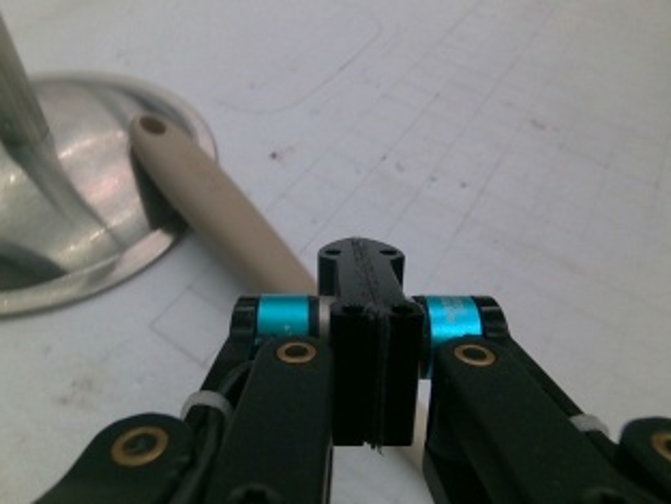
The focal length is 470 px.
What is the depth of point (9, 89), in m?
0.166
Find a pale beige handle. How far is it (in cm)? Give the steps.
Position in the image: (191, 181)
Edges: (197, 230), (241, 191)
Size in pixels = √((241 − 197)² + (230 − 191)²) = 59 px
Physical size ≈ 2.2 cm
Depth = focal length × physical size / size in pixels = 470 × 2.2 / 59 = 17.5 cm
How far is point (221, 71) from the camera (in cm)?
26.1
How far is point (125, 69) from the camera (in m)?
0.254
